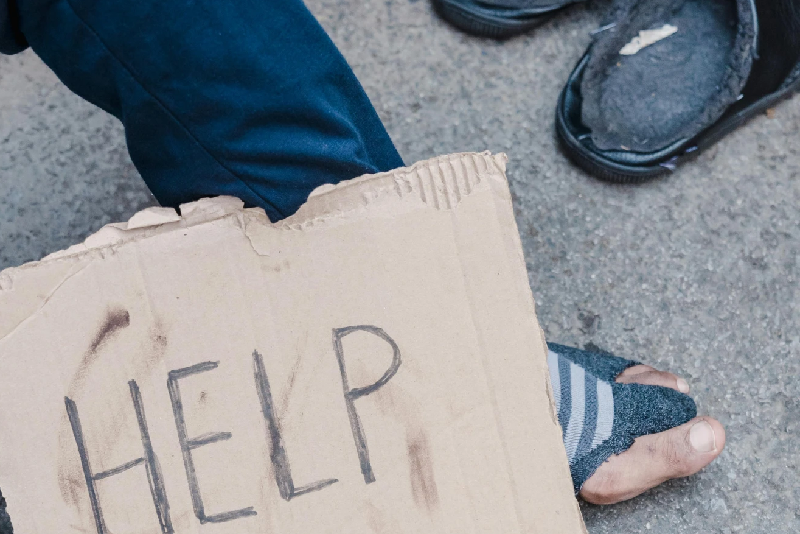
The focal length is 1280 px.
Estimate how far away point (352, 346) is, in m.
0.691
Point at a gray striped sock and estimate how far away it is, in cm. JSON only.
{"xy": [580, 407], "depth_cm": 74.1}
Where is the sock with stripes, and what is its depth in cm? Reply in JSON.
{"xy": [606, 408], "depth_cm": 74.4}
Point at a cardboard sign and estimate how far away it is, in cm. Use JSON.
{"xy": [263, 422], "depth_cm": 69.1}
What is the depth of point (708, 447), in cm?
74.5
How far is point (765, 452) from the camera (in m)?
0.776
